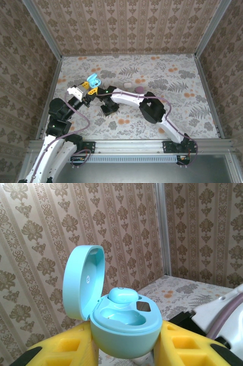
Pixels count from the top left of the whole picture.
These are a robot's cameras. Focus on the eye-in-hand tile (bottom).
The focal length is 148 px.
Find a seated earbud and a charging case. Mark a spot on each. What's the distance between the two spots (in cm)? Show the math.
Seated earbud: pixel (122, 296), depth: about 9.6 cm
Charging case: pixel (125, 339), depth: about 6.5 cm
Difference across the image: about 1.4 cm
Depth difference = 9.6 - 6.5 = 3.1 cm
Straight-line distance = sqrt(difference across the image^2 + depth difference^2) = sqrt(1.4^2 + 3.1^2) = 3.4 cm
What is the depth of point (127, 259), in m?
0.83
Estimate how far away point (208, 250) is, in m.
0.79
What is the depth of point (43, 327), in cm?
60.8
